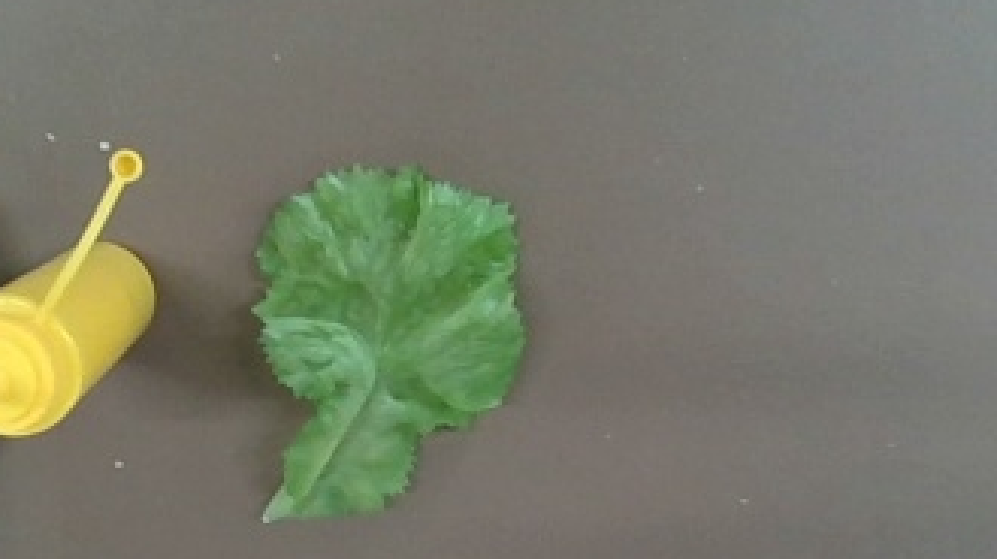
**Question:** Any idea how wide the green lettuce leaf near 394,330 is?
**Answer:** 110 mm

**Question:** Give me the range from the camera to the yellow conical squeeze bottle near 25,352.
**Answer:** 367 mm

